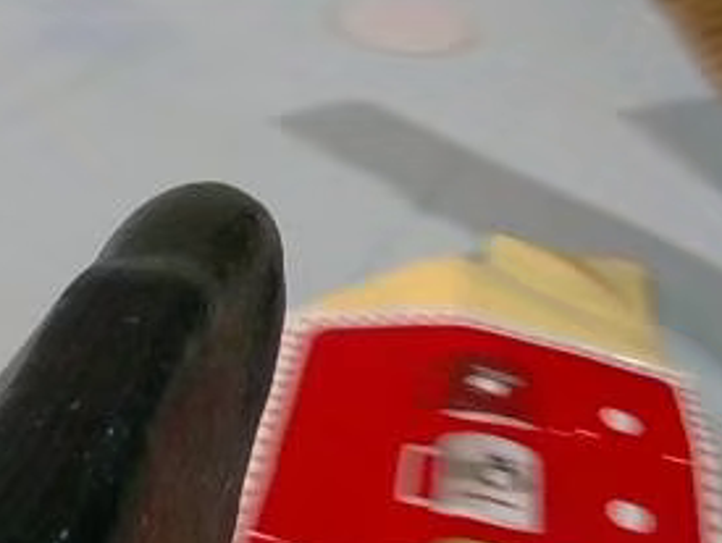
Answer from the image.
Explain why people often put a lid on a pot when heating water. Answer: A lid traps heat and steam, so the water boils faster.
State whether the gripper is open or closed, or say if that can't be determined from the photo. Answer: Can't tell; only one finger is clearly visible
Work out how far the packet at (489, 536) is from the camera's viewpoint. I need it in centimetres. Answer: It's roughly 17.1 centimeters from the lens.
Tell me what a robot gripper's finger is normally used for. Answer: Grasping and holding objects
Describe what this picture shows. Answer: A dark, rounded gripper finger is next to a blurry red and yellow item with white markings, above a pale surface with grey shadows.
